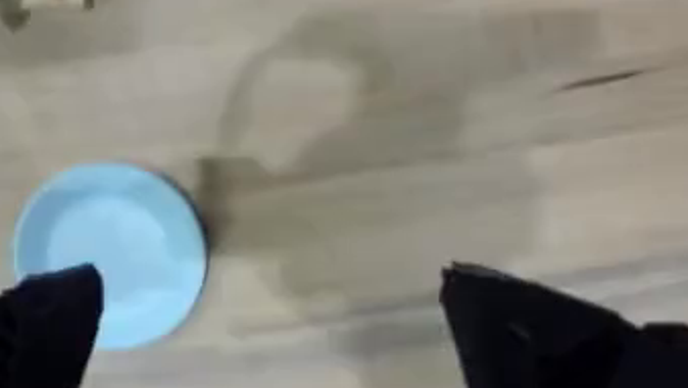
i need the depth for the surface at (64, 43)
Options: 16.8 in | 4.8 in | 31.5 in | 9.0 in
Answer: 16.8 in
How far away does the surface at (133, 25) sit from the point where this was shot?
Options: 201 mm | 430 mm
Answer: 430 mm
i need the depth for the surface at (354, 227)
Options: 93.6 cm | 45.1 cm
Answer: 45.1 cm
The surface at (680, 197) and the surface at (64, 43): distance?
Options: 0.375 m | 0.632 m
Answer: 0.375 m
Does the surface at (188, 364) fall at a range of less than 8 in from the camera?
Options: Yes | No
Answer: No
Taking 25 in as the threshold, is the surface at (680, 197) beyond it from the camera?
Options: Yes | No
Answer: No
